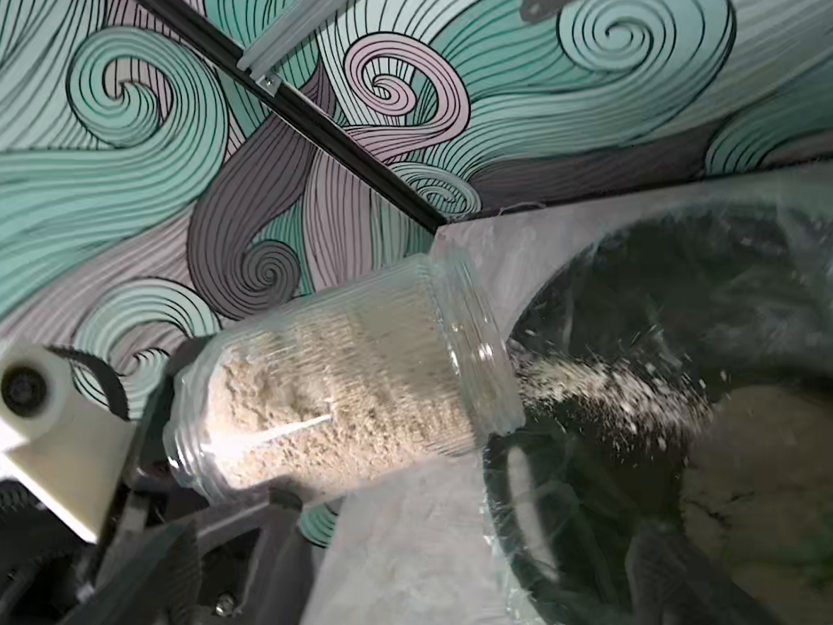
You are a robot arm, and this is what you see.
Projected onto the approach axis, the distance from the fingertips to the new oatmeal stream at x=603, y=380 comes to 7.9 in.
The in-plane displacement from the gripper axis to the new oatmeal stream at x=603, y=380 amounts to 5.2 in right and 4.6 in down.
